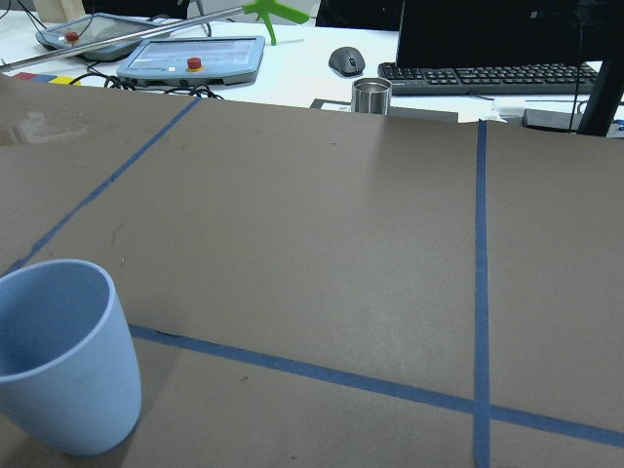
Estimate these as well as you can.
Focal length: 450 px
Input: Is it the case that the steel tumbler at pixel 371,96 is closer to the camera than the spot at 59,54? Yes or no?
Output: yes
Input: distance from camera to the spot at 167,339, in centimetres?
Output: Estimated at 34.4 cm.
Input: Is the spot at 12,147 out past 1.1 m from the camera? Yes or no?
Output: no
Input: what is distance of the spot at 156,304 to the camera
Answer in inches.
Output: It's about 14.6 in away.
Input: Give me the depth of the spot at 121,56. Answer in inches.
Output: It's about 41.9 in away.
